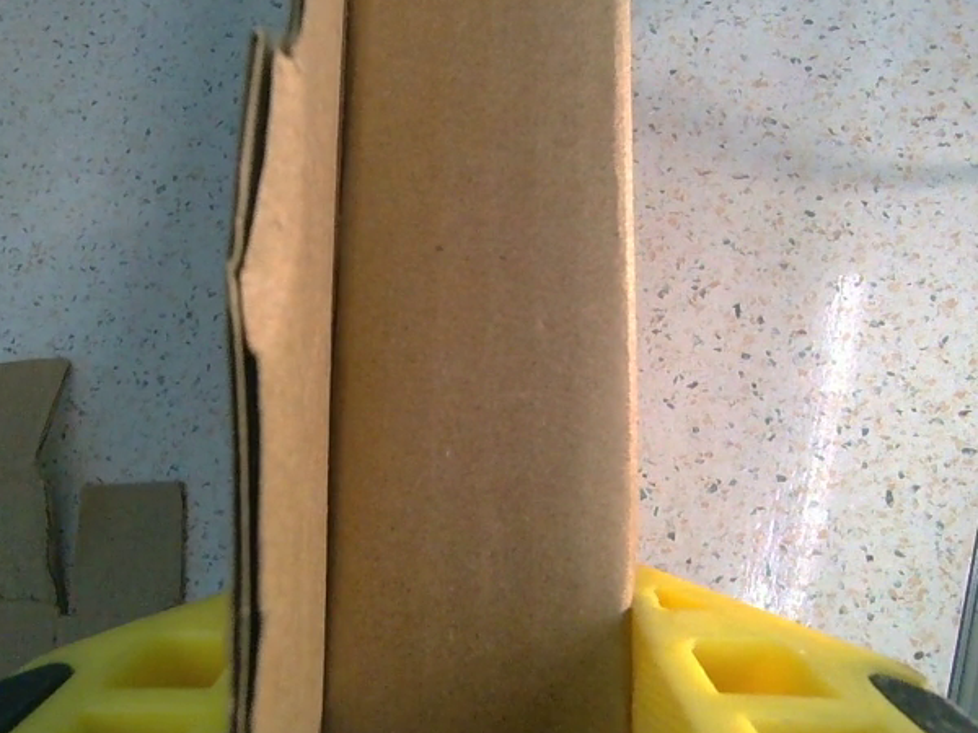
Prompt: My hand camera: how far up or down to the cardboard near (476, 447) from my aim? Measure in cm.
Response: 3.0 cm up

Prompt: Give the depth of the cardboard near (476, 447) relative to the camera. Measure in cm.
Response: 7.6 cm

